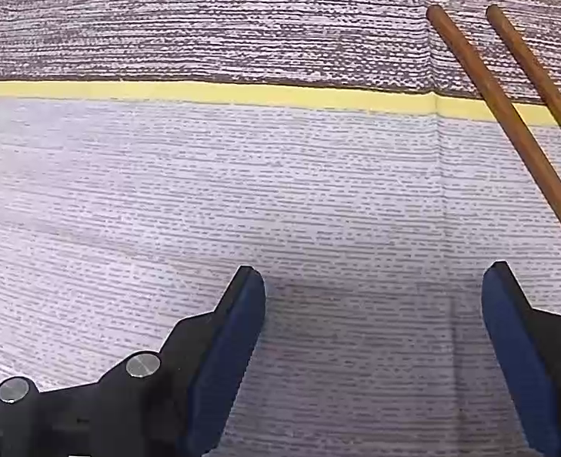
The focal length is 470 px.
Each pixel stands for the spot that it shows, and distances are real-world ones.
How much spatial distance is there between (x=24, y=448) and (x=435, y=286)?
112 millimetres

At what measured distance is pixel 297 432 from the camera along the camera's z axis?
4.58 inches

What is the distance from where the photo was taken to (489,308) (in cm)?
10.7

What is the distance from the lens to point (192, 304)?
0.450ft

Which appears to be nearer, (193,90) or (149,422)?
(149,422)

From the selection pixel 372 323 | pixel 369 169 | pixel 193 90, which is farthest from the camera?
pixel 193 90

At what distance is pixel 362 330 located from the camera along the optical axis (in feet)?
0.418

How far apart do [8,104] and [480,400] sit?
22.0 centimetres

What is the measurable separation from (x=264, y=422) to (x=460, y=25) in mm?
177

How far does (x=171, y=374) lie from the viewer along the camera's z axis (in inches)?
3.21

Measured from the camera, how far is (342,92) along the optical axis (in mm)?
171

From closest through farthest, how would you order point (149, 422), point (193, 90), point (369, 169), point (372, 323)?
point (149, 422), point (372, 323), point (369, 169), point (193, 90)

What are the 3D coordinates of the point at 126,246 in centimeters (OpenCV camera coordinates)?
(-5.0, 0.7, 14.9)

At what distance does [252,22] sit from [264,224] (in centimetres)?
10.3

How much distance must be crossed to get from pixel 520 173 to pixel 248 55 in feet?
0.383

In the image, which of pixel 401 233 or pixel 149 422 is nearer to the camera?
pixel 149 422

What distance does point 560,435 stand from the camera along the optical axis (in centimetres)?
5.9

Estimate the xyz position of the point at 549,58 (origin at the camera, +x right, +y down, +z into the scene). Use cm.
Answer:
(11.4, -7.1, 16.9)

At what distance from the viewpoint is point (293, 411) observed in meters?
0.119

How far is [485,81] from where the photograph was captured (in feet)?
0.526

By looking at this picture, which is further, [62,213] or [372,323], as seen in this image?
[62,213]

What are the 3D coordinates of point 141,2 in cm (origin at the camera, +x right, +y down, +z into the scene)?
(-7.5, -11.0, 21.5)
